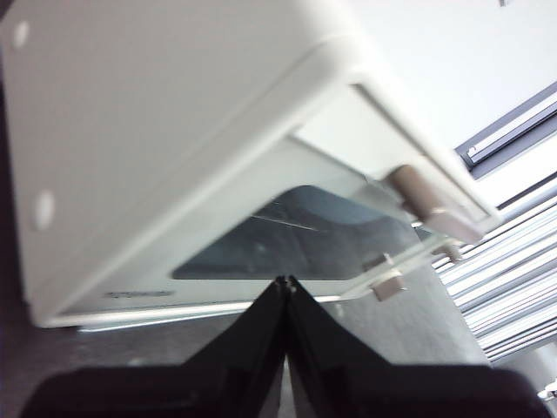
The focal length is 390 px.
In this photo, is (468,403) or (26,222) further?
(26,222)

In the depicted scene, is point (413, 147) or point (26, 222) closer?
point (413, 147)

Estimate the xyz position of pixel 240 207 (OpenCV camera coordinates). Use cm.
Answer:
(-1.8, -0.1, 16.5)

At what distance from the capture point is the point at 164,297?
0.231m

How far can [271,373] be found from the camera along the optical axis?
0.097 metres

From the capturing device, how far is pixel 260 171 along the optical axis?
145mm

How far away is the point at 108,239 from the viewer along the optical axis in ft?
0.521

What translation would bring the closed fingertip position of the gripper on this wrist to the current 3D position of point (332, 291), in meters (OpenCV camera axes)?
(0.049, 0.055, 0.287)

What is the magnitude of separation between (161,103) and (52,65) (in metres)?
0.094

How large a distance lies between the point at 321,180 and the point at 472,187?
120mm

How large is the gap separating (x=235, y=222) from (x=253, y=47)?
3.04 inches

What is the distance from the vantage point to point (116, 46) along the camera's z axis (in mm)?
166

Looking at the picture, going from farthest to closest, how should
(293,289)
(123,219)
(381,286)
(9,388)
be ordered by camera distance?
(381,286) → (9,388) → (123,219) → (293,289)

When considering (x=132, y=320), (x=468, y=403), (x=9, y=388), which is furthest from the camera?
(x=132, y=320)

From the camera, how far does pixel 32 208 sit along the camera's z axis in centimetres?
19.5

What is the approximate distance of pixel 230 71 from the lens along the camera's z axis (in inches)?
5.02

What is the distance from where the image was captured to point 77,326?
23.8cm

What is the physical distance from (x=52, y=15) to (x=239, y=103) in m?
0.149

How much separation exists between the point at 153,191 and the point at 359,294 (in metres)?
0.336

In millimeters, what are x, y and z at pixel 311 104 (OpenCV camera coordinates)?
(8, -31, 116)

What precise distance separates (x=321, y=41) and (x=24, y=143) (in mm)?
177

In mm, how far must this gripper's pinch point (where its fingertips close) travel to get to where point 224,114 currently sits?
64

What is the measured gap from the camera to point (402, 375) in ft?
0.181

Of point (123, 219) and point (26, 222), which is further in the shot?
point (26, 222)

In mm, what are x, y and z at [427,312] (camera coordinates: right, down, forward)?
(285, 205, 790)

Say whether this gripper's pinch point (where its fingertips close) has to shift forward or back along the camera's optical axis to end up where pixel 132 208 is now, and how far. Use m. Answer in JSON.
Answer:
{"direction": "forward", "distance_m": 0.027}

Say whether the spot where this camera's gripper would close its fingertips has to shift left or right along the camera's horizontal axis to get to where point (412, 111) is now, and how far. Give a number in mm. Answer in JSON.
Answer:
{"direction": "right", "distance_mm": 46}
